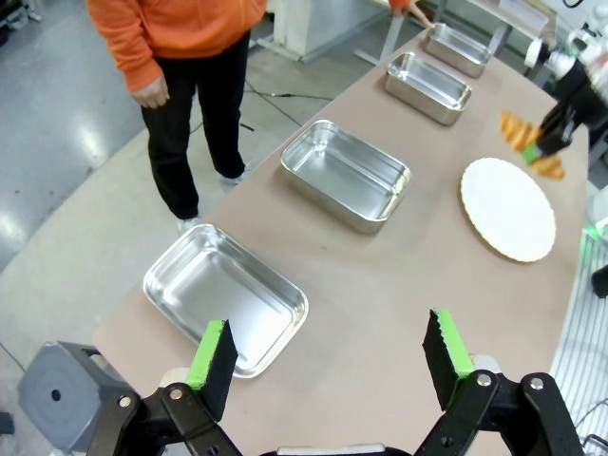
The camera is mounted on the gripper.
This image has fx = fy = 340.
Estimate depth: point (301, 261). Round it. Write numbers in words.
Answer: Nineteen inches.
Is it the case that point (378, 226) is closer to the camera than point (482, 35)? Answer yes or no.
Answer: Yes.
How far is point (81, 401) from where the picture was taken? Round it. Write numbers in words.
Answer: Twenty-eight inches.
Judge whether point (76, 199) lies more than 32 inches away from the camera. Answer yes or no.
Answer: Yes.
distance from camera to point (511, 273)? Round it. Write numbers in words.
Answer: Twenty inches.
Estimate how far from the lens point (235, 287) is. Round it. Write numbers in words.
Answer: Eighteen inches.
